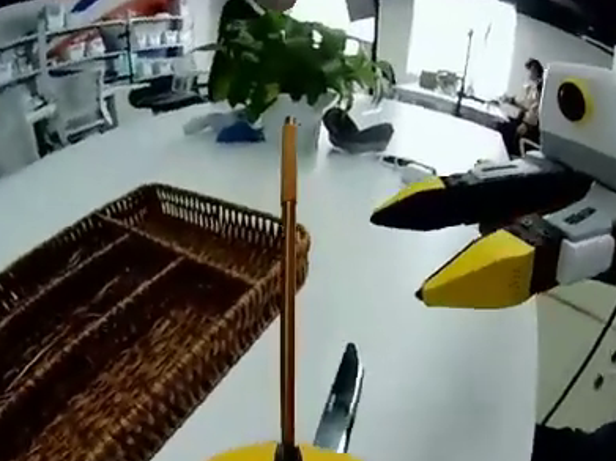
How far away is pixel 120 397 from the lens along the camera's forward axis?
19.3 centimetres

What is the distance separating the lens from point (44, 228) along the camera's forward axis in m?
0.40

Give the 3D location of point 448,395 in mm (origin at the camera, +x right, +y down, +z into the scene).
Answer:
(116, 129, 227)

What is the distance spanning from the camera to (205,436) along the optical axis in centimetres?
18.4

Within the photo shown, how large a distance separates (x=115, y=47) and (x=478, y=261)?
15.225 ft

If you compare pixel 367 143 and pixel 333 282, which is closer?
pixel 333 282

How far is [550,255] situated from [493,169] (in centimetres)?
10.0

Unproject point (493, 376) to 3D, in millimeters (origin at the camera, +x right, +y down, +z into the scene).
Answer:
(170, 124, 244)

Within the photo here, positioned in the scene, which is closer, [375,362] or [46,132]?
[375,362]

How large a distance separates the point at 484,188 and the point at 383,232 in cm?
26.4

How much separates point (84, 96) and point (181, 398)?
9.112ft

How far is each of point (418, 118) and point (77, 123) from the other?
2.40m

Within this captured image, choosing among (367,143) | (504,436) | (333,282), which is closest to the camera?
(504,436)

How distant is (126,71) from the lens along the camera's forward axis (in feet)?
10.91

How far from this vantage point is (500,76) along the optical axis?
11.321 feet

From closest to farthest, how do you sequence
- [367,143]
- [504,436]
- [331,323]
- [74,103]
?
[504,436], [331,323], [367,143], [74,103]

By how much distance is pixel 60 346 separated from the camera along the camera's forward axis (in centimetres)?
21.7

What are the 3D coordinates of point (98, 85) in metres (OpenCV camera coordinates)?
(-1.637, -1.246, 2.114)

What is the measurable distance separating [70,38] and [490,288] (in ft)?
15.28

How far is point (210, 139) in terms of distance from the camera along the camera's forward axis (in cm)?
77.6

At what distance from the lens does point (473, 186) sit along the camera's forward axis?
0.17m

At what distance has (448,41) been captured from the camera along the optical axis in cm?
376.5

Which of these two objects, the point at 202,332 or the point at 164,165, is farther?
the point at 164,165
